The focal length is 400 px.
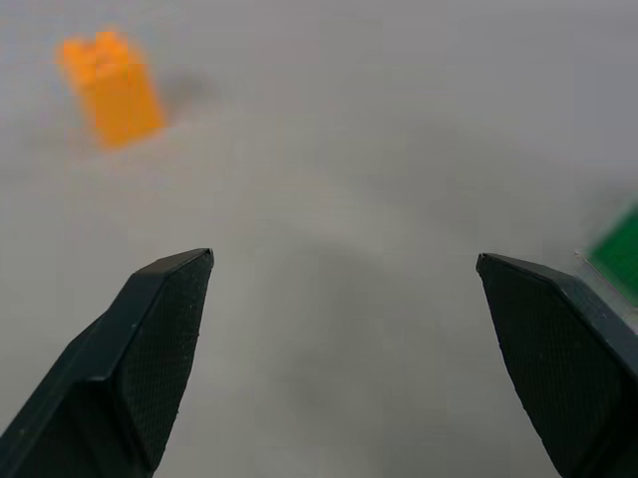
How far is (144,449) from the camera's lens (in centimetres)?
6.3

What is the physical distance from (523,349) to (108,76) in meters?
0.20

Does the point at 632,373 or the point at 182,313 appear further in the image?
the point at 182,313

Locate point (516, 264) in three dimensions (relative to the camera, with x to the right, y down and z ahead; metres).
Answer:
(0.045, 0.005, 0.088)

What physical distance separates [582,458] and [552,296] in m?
0.03

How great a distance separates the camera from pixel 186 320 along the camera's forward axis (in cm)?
8.1

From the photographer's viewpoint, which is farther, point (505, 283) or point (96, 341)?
point (505, 283)

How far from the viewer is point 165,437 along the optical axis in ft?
0.23

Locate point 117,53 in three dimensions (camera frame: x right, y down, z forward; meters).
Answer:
(-0.100, -0.093, 0.192)

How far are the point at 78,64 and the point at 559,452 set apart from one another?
0.772 feet

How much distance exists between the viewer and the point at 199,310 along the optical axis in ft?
0.30

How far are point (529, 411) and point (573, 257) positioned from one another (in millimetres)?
106

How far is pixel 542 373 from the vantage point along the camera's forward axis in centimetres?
7.3

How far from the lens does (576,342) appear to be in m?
0.07

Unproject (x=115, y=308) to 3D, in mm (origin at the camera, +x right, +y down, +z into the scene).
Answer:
(-34, 11, 65)

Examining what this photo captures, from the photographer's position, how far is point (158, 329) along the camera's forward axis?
2.64 inches

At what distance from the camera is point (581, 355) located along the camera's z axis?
0.208 feet

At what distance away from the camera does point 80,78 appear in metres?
0.18

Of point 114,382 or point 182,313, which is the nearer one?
point 114,382

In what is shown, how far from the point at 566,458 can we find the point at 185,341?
7.3 centimetres
